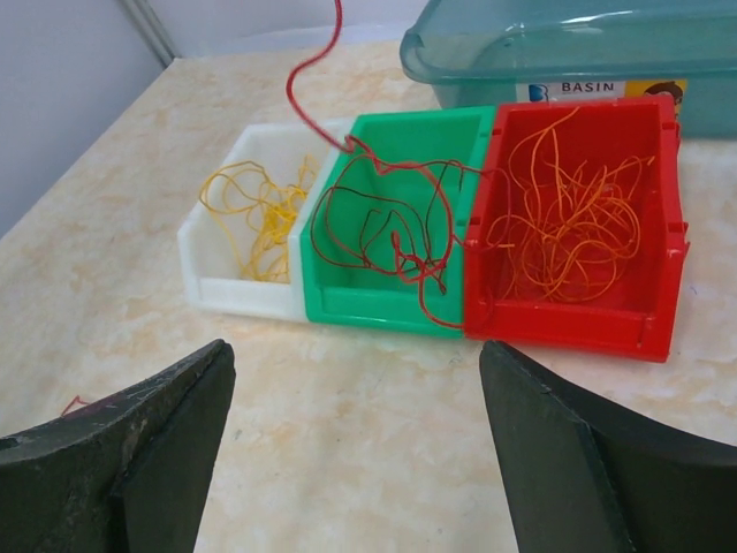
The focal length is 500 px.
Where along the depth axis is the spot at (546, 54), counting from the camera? The camera depth at the spot at (546, 54) is 543 millimeters.
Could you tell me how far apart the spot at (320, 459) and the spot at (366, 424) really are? Taking depth into account, the spot at (320, 459) and the spot at (366, 424) are 39 millimeters apart.
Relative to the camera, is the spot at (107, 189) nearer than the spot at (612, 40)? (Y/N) N
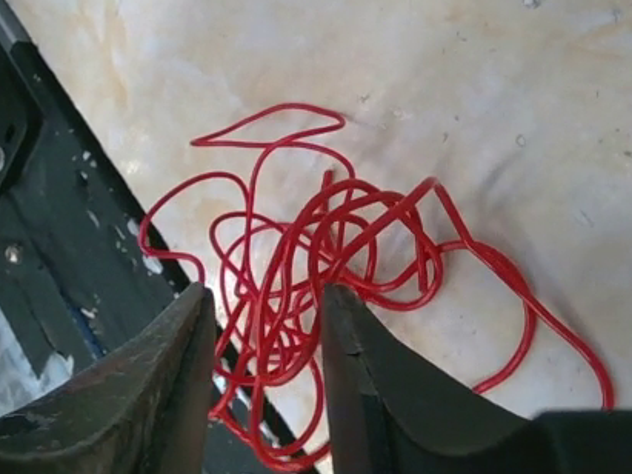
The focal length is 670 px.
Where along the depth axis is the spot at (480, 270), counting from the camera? The camera depth at the spot at (480, 270) is 198 millimeters.
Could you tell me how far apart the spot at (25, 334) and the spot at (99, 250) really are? Taking depth into account, the spot at (25, 334) and the spot at (99, 250) are 75 millimeters apart.
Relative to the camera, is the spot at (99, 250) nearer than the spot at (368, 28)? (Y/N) N
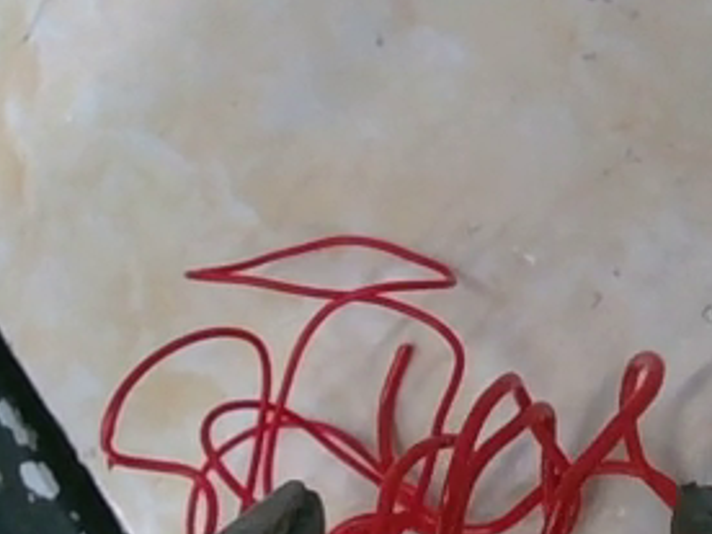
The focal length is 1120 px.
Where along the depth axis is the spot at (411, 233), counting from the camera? The camera depth at the spot at (411, 233) is 240 millimeters.
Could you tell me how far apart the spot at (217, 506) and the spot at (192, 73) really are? Taking depth into account, the spot at (217, 506) and the spot at (192, 73) are 100 millimeters apart.
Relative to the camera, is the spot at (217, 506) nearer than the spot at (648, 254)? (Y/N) N
